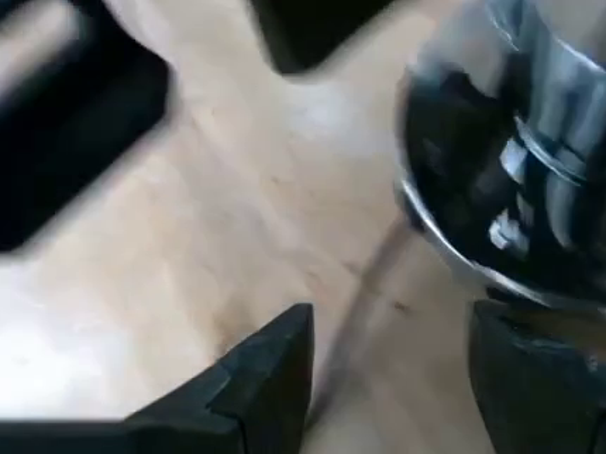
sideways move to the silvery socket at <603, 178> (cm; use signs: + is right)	4
